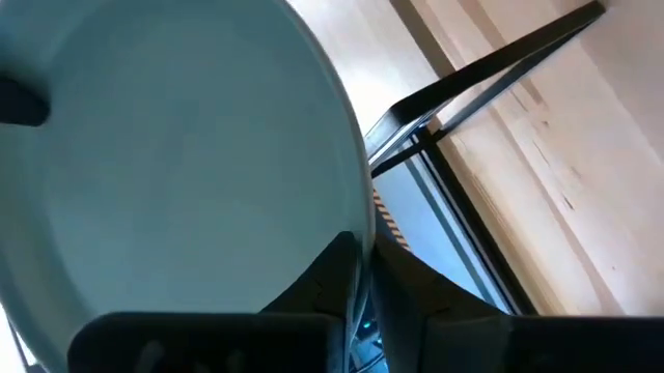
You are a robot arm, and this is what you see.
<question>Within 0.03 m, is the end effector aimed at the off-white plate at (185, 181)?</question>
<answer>Nope.</answer>
